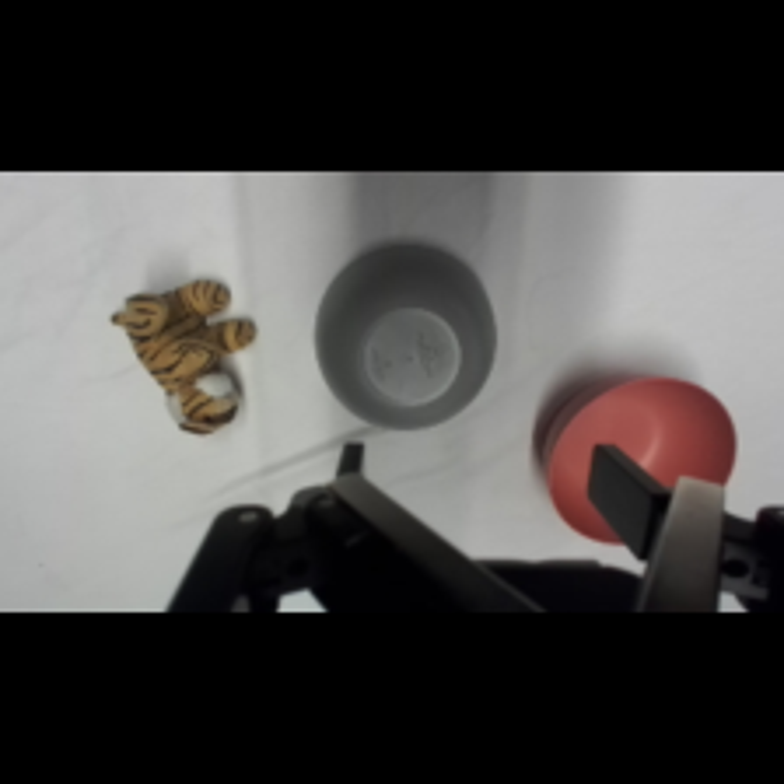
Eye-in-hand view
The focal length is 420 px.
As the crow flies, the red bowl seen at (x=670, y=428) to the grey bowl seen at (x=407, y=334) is 12.1 inches.
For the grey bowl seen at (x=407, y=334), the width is 6.3 inches.
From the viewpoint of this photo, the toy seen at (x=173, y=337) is 14.0 inches away.
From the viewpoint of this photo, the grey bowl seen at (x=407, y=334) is 13.9 inches away.
